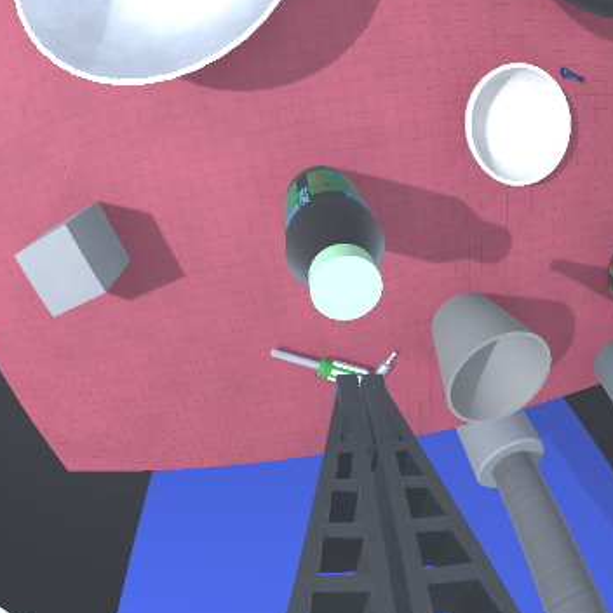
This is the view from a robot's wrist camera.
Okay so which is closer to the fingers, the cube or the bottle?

bottle

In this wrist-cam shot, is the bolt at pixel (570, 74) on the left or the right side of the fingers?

right

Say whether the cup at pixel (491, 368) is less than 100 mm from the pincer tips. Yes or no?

No.

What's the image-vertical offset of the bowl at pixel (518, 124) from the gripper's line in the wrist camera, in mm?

68 up

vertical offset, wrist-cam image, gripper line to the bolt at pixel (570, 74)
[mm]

114 up

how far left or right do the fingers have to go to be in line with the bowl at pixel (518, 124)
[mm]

142 to the right

